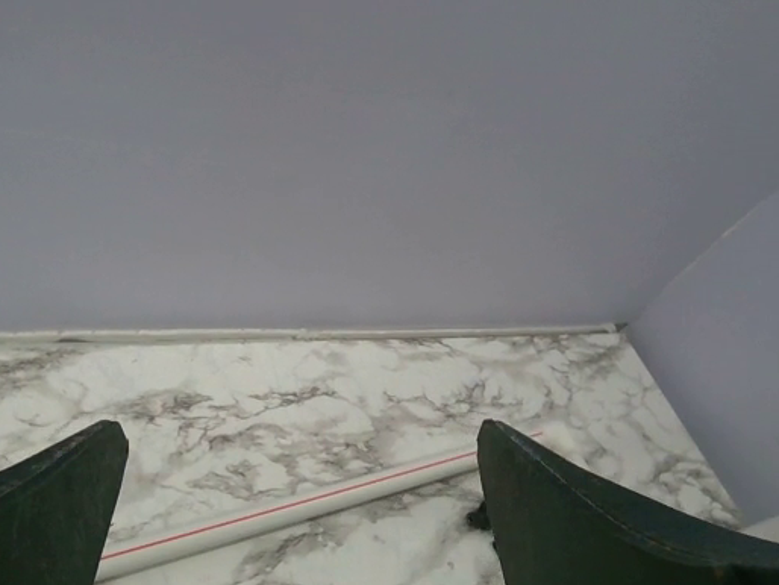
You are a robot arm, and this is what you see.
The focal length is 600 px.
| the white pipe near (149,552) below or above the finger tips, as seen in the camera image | below |
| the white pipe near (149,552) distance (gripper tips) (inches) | 16.5 |
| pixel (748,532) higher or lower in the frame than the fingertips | lower |
